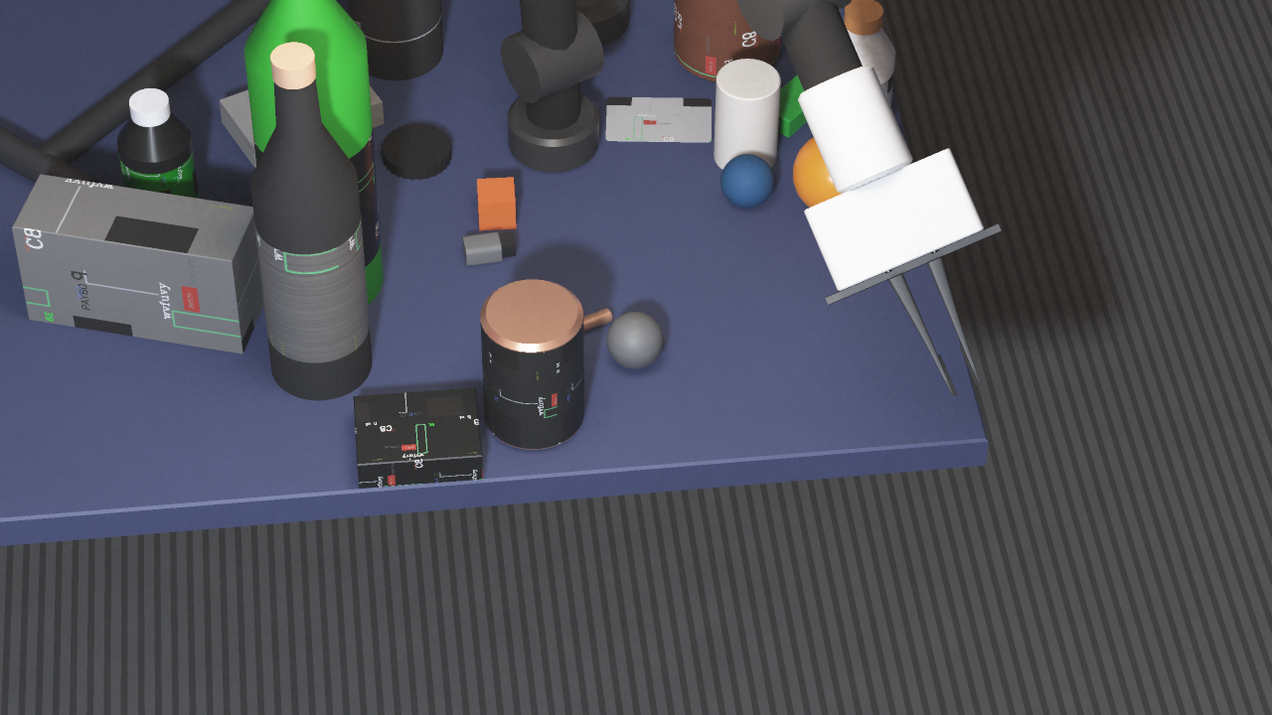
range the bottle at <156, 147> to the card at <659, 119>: 0.42 m
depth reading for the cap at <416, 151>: 2.46 m
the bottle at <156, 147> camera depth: 2.34 m
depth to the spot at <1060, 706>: 2.90 m
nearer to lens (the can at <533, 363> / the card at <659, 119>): the can
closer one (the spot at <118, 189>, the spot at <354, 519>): the spot at <118, 189>
